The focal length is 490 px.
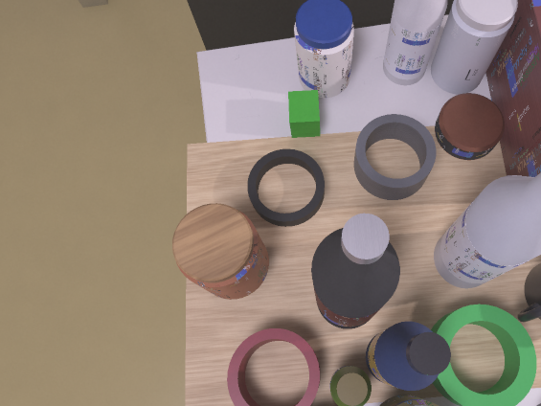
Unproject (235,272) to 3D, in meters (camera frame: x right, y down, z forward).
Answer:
(-0.034, 0.068, 0.490)

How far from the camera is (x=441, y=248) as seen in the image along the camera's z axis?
0.548 m

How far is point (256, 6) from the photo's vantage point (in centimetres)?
80.6

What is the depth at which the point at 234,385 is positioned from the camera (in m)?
0.529

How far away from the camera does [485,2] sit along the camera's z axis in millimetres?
525

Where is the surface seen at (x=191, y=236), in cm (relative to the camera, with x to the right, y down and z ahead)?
(-7.8, 3.3, 50.5)

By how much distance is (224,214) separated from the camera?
508 millimetres

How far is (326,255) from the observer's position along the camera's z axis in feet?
1.291

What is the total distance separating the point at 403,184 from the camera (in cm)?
57.6

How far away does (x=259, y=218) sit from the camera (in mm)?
634

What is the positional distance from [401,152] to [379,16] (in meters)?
0.346

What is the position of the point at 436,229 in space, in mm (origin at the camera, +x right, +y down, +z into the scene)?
(209, 33, 603)

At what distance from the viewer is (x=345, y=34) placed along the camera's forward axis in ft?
1.843
